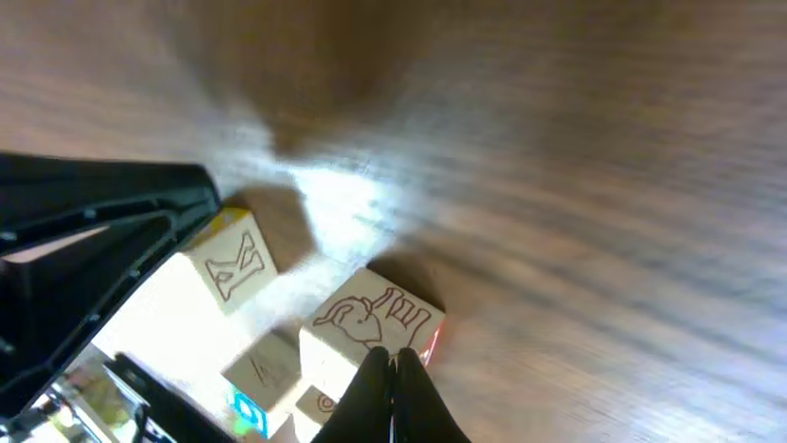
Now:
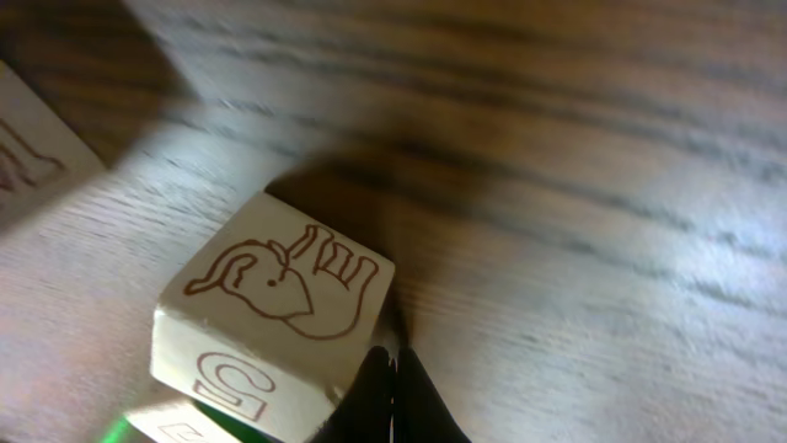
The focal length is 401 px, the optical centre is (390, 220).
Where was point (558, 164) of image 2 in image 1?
[509, 241]
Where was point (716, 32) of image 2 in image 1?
[579, 173]
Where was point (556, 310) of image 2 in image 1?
[531, 344]
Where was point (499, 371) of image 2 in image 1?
[503, 389]
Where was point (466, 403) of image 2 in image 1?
[484, 414]
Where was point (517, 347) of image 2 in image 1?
[511, 371]
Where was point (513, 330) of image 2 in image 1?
[506, 356]
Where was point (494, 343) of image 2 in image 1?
[495, 366]
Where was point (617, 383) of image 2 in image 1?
[592, 414]
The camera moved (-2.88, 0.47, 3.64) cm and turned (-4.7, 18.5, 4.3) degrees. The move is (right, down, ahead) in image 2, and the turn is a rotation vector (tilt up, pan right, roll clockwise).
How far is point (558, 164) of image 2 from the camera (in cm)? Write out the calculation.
Match in image 1: (509, 241)
Lens distortion: small
With the camera's turn undone = (509, 241) rotated by (4.7, -18.5, -4.3) degrees = (376, 204)
Disparity in x = 376 − 558 = -182 px
Pixels from centre = 376 − 390 = -14 px
Depth = (focal length × move right − pixels from centre × move ahead) ÷ disparity = (401 × (-2.88) − (-14) × 3.64) ÷ (-182) = (-1154.88 − (-50.96)) ÷ (-182) = -1103.92 ÷ (-182) = 6.1 cm
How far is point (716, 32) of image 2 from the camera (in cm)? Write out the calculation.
Match in image 1: (579, 173)
Lens distortion: small
With the camera's turn undone = (579, 173) rotated by (4.7, -18.5, -4.3) degrees = (434, 136)
Disparity in x = 434 − 716 = -282 px
Pixels from centre = 434 − 390 = 44 px
Depth = (focal length × move right − pixels from centre × move ahead) ÷ disparity = (401 × (-2.88) − 44 × 3.64) ÷ (-282) = (-1154.88 − 160.16) ÷ (-282) = -1315.04 ÷ (-282) = 4.7 cm
